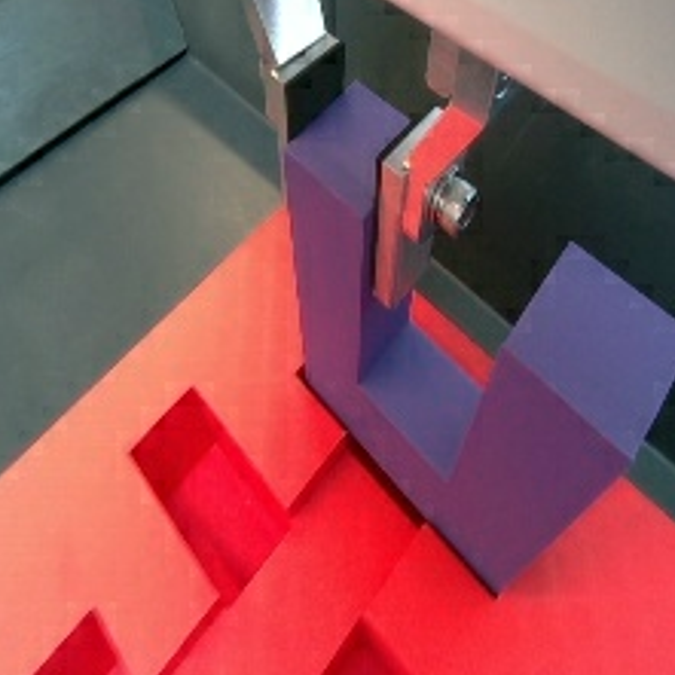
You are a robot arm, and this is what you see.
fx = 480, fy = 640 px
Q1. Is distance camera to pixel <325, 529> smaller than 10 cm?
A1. No

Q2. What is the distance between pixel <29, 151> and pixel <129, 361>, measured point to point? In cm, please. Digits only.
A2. 22.7

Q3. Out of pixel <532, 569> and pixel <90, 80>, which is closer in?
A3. pixel <532, 569>

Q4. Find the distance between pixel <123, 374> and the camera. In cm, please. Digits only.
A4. 21.4

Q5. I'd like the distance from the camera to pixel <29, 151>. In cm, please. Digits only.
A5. 35.4

